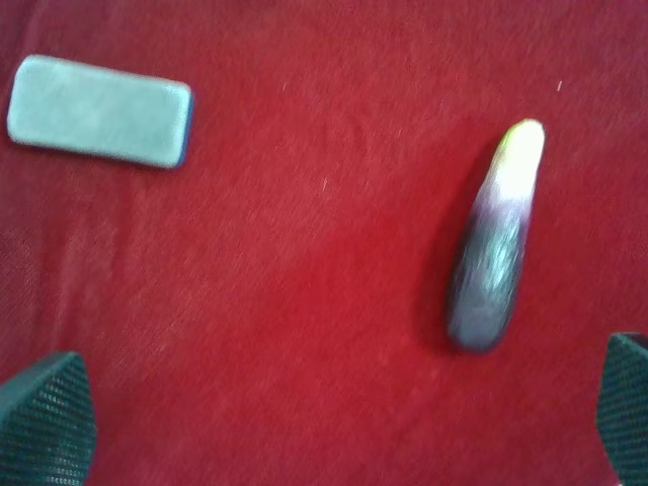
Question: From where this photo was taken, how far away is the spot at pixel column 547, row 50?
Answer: About 42.4 cm from the camera.

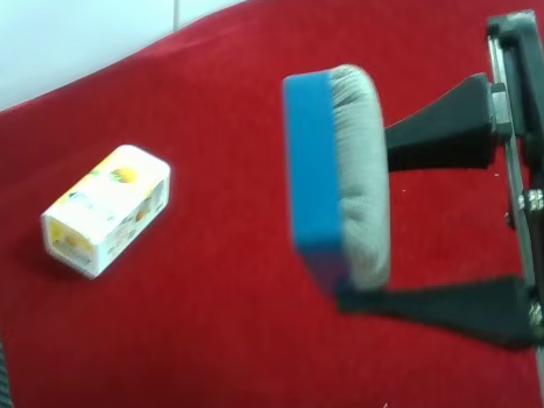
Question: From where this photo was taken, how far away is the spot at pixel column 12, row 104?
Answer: About 59.3 cm from the camera.

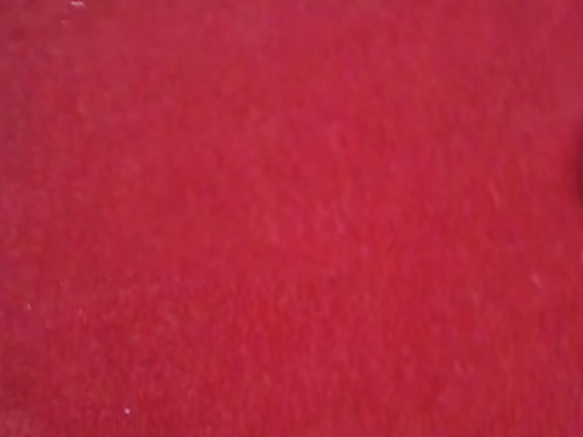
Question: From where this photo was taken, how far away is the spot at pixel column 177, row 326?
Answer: About 34.4 cm from the camera.

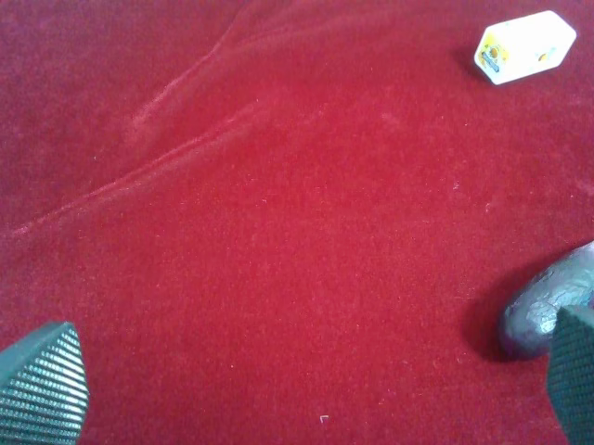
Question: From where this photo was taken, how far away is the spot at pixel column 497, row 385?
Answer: About 38.1 cm from the camera.

